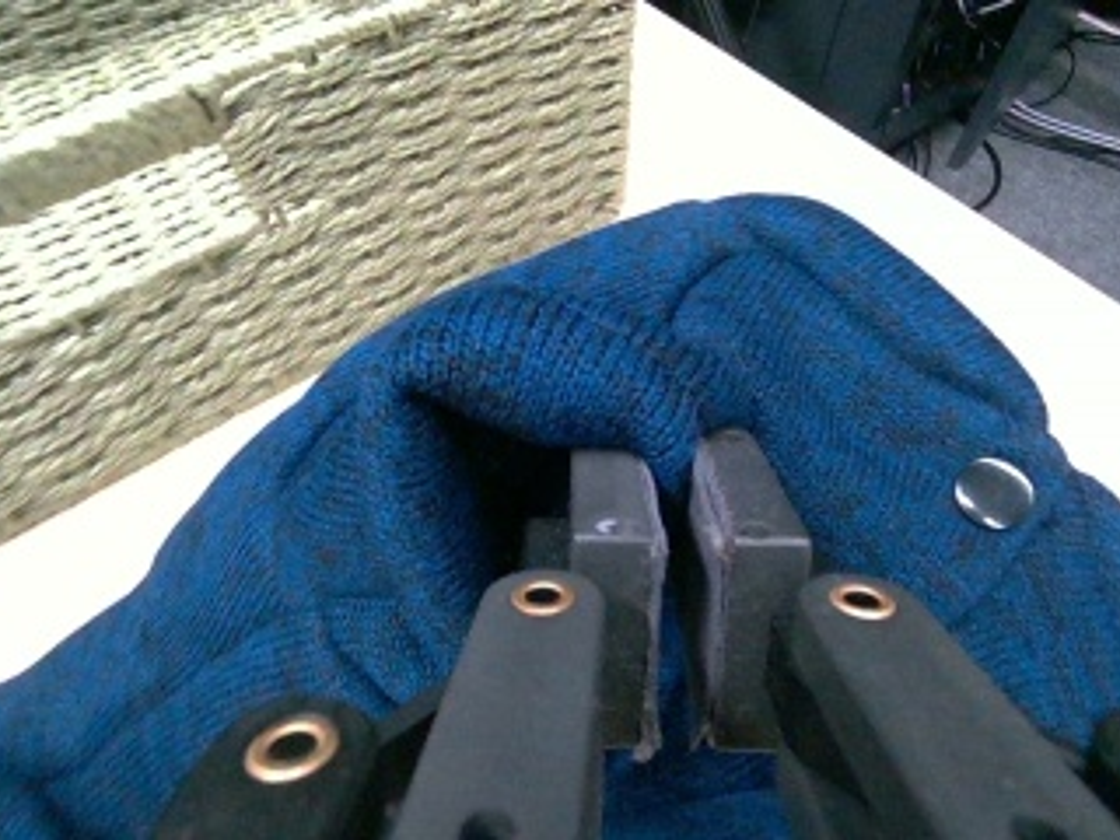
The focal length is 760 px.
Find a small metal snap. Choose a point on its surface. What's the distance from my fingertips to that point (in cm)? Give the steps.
Where the fingertips would meet: at (640, 464), depth ≈ 11.2 cm
Small metal snap: at (988, 491), depth ≈ 11.0 cm
Ahead = object depth − fingertip depth = 11.0 − 11.2 = -0.2 cm
Right of the fingertips ≈ 5.0 cm
Down from the fingertips ≈ 0.4 cm
Straight-line distance = √(ahead² + right² + down²) = √((-0.2)² + 5.0² + 0.4²) = 5.0 cm
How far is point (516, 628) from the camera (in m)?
0.07
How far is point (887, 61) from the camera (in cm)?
113.0
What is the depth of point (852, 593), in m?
0.07
